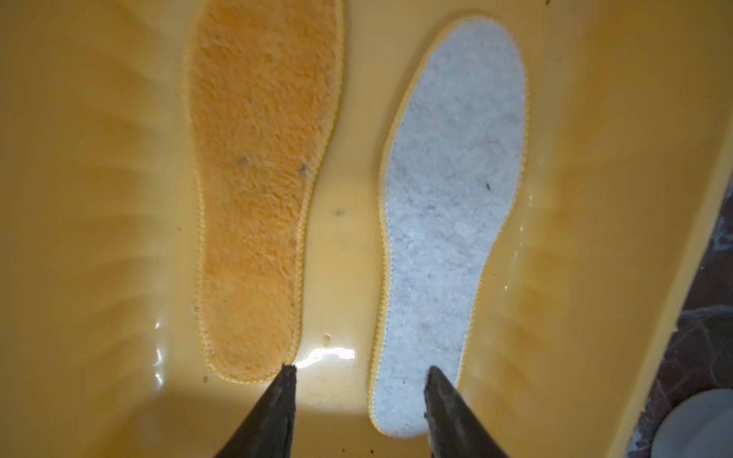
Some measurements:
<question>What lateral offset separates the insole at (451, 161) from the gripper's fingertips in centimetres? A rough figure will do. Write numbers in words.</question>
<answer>Five centimetres right</answer>
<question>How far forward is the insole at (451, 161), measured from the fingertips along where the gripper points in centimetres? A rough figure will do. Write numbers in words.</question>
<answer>Eight centimetres</answer>
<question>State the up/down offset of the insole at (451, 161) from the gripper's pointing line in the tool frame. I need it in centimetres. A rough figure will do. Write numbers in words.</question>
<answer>Six centimetres up</answer>
